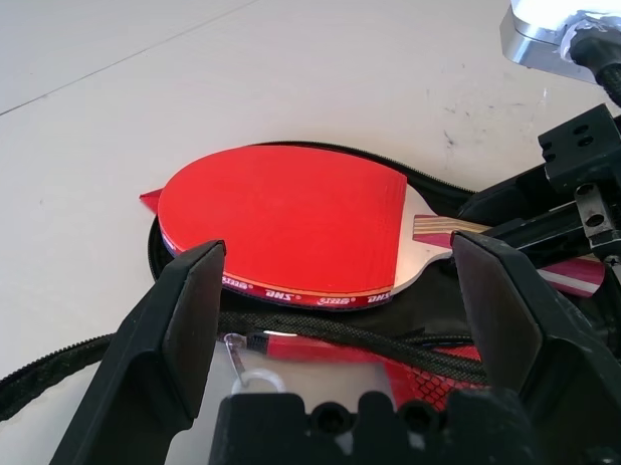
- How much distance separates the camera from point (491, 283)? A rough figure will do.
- 9cm, roughly.
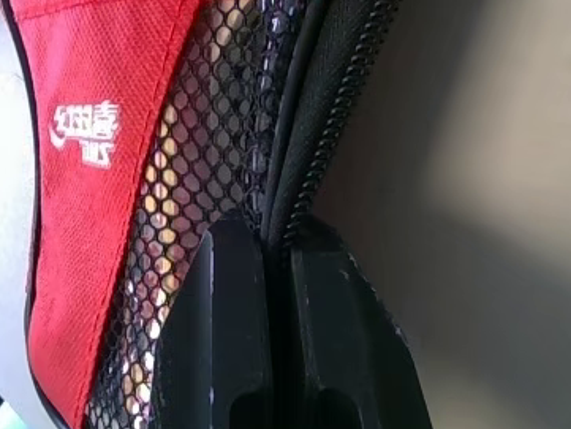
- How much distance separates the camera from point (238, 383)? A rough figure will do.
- 8cm, roughly.
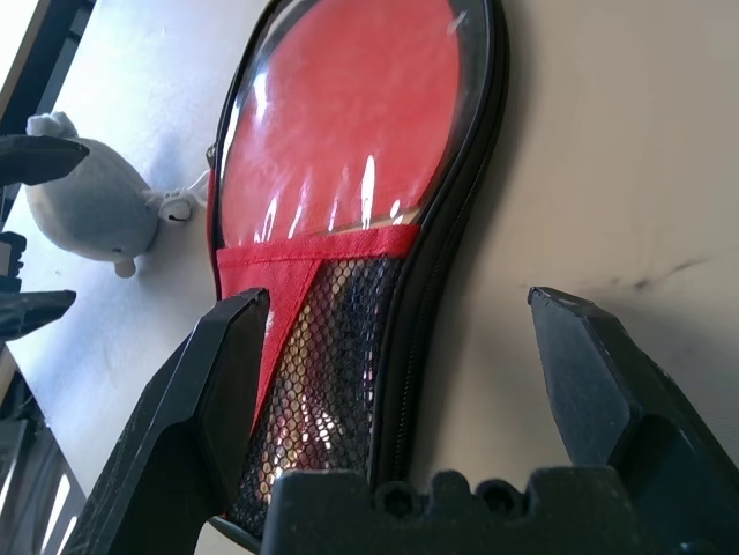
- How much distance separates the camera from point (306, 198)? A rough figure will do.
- 21cm, roughly.
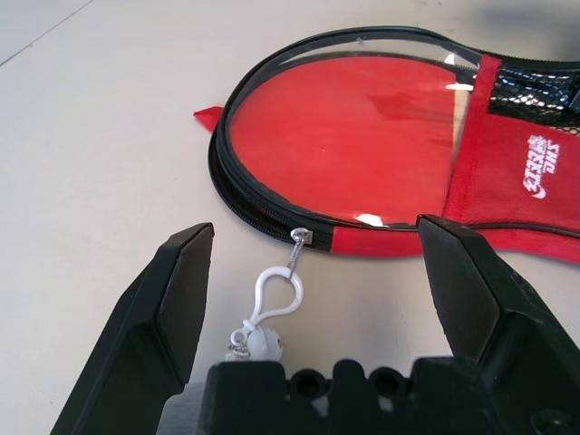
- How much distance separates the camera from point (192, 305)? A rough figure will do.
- 10cm, roughly.
